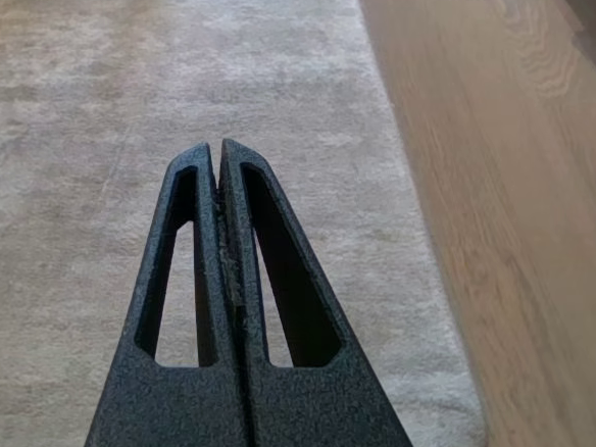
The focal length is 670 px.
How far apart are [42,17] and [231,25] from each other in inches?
14.32

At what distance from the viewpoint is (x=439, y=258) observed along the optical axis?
967 mm

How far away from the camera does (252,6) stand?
129.7 centimetres

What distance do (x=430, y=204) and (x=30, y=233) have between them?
0.581 metres

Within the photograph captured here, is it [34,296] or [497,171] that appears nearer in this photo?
[34,296]

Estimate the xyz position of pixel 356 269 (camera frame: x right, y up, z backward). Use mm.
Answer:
(73, -61, -926)

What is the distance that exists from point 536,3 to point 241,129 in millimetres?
768

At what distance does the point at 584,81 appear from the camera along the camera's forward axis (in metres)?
1.275

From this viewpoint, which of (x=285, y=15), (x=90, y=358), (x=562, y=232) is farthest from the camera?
(x=285, y=15)

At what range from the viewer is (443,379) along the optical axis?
83.0 centimetres

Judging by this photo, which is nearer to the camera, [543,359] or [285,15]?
[543,359]

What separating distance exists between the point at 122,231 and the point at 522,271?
544 mm

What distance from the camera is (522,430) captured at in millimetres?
827

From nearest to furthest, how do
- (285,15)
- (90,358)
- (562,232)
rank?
(90,358) → (562,232) → (285,15)

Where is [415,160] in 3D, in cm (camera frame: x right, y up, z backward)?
(17.5, 9.8, -108.3)

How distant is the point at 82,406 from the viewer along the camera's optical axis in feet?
2.442

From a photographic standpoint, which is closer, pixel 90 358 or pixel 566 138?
pixel 90 358

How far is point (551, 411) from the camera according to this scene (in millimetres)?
848

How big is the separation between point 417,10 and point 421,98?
26.9 cm

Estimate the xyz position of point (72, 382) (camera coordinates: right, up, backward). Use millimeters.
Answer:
(-267, -190, -761)

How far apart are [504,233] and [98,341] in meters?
0.588

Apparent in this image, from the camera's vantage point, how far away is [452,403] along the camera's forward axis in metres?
0.806

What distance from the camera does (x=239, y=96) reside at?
1.123m
